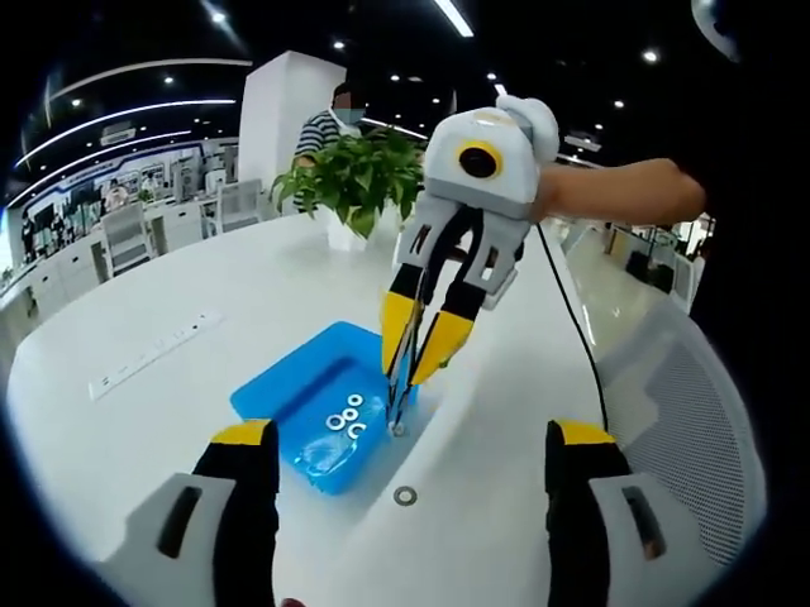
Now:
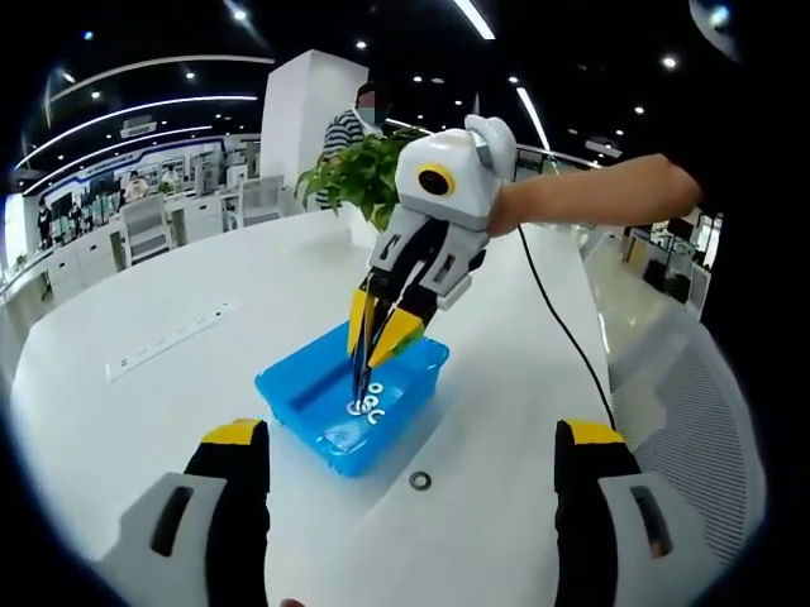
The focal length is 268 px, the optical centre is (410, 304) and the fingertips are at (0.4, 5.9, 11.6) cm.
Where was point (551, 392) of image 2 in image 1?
[545, 394]
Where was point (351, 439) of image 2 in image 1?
[332, 456]
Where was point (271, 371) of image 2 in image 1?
[248, 387]
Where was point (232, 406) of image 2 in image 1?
[210, 422]
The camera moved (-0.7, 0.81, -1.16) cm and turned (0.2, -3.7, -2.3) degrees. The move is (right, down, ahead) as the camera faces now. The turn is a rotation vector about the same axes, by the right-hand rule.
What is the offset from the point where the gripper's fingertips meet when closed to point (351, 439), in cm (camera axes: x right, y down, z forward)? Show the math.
Match in image 1: (332, 456)
Lens distortion: too large to triangulate
Depth by eye ~ 22.4 cm
Right of the camera ~ -5.6 cm
Down from the camera ~ 12.6 cm
From the fingertips = (right, down, depth) - fingertips = (-5.6, 12.6, 22.4) - (0.4, 5.9, 11.6) = (-6.0, 6.7, 10.8) cm
Would closing now pinch that exact spot? no
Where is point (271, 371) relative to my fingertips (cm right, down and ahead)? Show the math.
Match in image 1: (248, 387)
Lens distortion: too large to triangulate
Depth by eye ~ 22.3 cm
Right of the camera ~ -13.2 cm
Down from the camera ~ 6.3 cm
From the fingertips = (right, down, depth) - fingertips = (-13.2, 6.3, 22.3) - (0.4, 5.9, 11.6) = (-13.6, 0.4, 10.7) cm
Would closing now pinch that exact spot? no
